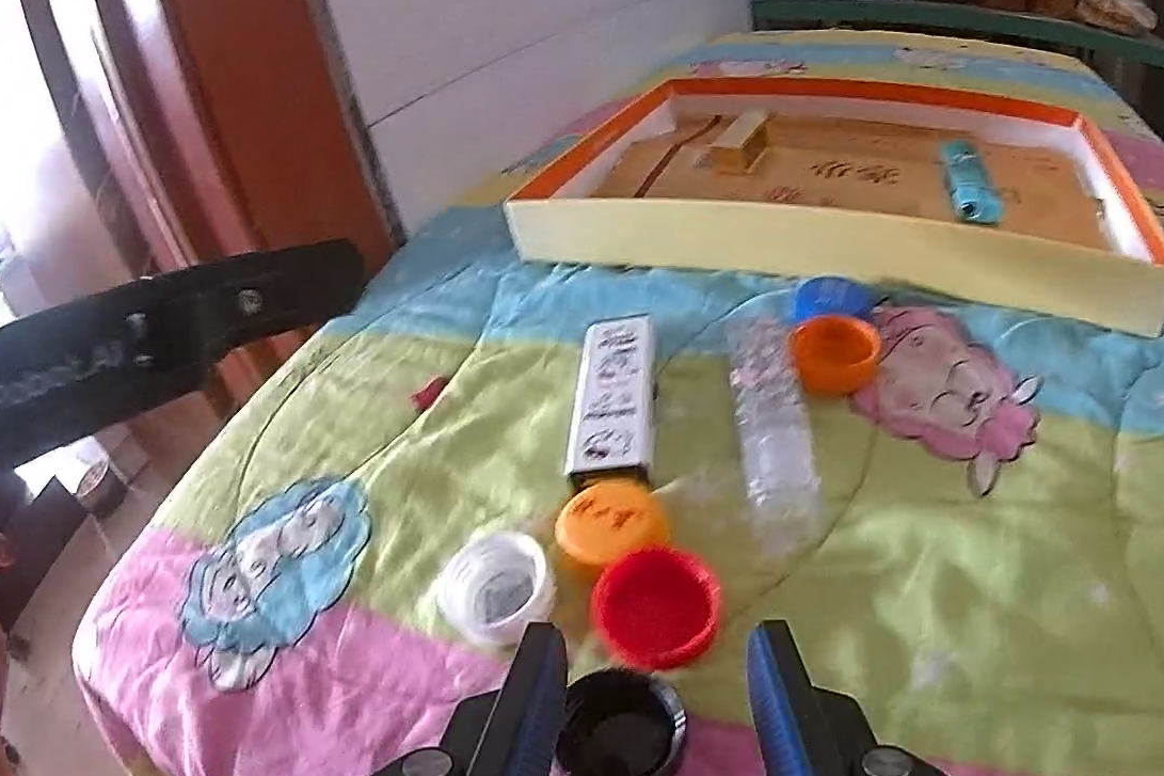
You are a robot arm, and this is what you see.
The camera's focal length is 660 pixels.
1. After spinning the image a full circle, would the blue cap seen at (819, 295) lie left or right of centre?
right
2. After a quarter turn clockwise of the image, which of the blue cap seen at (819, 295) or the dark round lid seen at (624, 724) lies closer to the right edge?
the blue cap
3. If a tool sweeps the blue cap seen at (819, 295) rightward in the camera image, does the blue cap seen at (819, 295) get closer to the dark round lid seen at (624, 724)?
no
